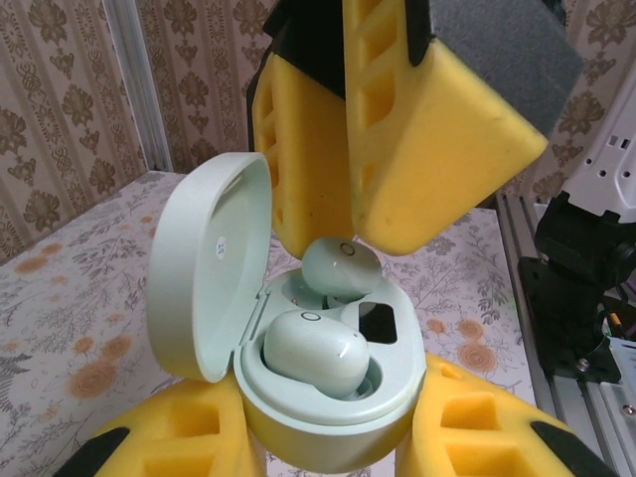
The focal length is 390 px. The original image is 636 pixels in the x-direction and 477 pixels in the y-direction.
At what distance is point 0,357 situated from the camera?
1.368 feet

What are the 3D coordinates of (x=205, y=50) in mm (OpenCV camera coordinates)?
(-222, -361, 734)

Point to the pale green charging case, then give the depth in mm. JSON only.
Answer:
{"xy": [397, 388], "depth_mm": 69}

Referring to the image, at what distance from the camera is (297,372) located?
0.231 ft

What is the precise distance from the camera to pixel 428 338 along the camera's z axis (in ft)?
1.432

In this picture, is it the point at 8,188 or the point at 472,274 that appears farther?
the point at 8,188

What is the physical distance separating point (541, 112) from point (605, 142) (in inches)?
13.85

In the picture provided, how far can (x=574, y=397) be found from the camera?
0.373 meters

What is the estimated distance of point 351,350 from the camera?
71 mm

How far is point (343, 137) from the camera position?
123 mm

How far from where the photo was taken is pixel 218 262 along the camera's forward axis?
88 millimetres

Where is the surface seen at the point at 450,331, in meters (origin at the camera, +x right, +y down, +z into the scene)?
(0.149, 0.106, 0.445)

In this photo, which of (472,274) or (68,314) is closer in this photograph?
(68,314)

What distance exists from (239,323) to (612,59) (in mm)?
729

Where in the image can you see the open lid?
[204,278]

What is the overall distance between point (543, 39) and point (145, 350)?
1.477 feet

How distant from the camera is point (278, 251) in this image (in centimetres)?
57.9
